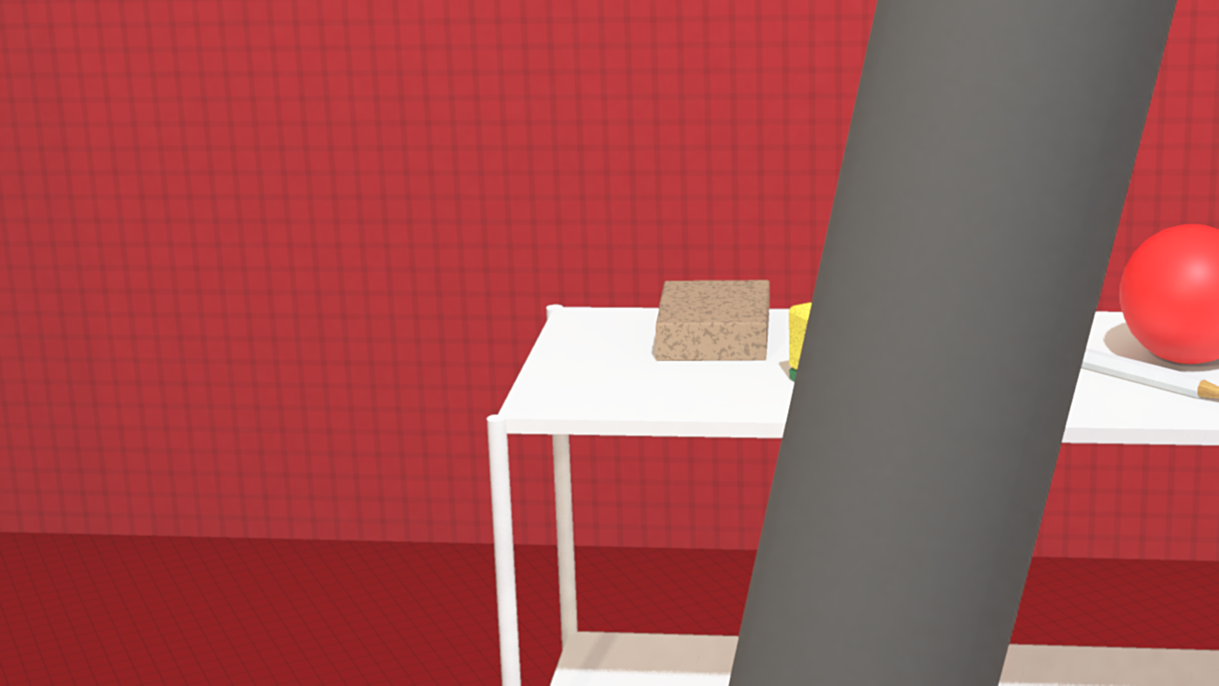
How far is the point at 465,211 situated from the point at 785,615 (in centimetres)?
278.6

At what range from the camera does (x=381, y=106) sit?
3.10m

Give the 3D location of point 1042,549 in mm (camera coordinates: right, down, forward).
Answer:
(623, 297, 3176)

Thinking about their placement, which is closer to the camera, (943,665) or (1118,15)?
(1118,15)

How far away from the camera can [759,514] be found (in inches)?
126.73

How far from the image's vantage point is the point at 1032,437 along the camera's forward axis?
35.0cm

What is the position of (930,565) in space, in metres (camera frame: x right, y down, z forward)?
(0.051, 0.035, 0.352)

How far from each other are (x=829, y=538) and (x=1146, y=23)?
9.5cm

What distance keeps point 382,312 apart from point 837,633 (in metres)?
2.87

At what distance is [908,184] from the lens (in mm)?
337

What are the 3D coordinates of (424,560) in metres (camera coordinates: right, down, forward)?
(-0.272, 0.319, 3.245)

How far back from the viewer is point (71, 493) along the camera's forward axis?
336.4 centimetres

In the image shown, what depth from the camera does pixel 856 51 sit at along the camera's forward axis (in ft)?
9.78

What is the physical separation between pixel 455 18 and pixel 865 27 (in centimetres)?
56.2

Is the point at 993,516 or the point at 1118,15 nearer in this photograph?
the point at 1118,15

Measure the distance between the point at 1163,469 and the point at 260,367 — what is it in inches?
51.56

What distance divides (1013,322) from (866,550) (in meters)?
0.04

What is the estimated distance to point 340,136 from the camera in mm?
3121

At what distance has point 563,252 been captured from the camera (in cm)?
313.0

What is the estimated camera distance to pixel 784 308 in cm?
311.2

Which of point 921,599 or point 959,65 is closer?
point 959,65
